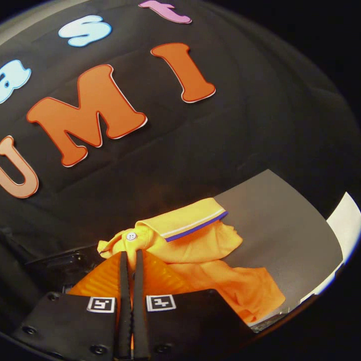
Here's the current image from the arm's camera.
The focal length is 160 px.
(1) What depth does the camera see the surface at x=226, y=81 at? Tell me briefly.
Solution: Approximately 55.1 cm.
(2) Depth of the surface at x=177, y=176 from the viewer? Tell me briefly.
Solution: It's roughly 72.0 cm from the lens.
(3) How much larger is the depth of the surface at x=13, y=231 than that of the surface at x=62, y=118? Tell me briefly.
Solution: About 9.0 cm.
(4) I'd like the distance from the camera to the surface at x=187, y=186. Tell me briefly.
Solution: Looks like 76.4 cm.
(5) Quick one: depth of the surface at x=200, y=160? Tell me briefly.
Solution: Somewhere near 71.2 cm.
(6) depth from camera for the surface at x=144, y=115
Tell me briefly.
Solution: 53.9 cm or so.
